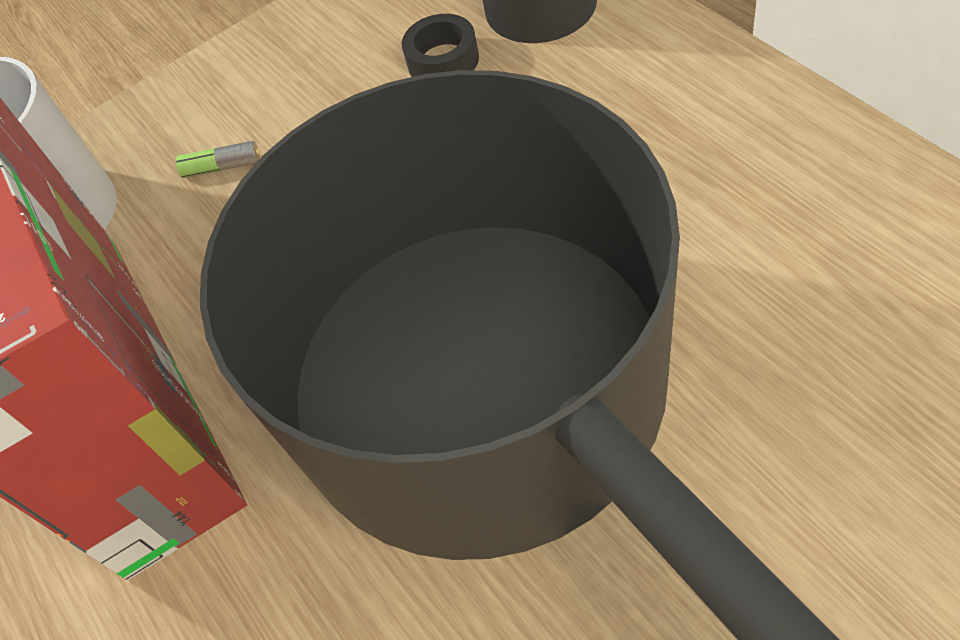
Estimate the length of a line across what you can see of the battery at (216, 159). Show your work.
Physical size ~ 5.2 cm
Opposite edges: (177, 167), (258, 151)
Apparent size = sqrt((258 - 177)**2 + (167 - 151)**2) = 83 px
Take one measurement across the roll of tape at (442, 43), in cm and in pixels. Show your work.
Physical size ~ 4.8 cm
Opposite edges: (402, 48), (475, 39)
Apparent size = sqrt((475 - 402)**2 + (48 - 39)**2) = 74 px
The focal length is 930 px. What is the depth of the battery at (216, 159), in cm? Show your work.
Depth = focal length * physical size / apparent size = 930 * 5.2 / 83 = 58.3 cm
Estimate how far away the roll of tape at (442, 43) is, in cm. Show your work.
Depth = focal length * physical size / apparent size = 930 * 4.8 / 74 = 60.3 cm
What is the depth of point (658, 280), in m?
0.432
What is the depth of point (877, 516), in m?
0.409
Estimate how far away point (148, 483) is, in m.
0.404
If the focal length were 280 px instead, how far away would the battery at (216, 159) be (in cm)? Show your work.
Depth = focal length * physical size / apparent size = 280 * 5.2 / 83 = 17.5 cm
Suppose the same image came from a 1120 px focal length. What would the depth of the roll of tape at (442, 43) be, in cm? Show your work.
Depth = focal length * physical size / apparent size = 1120 * 4.8 / 74 = 72.6 cm
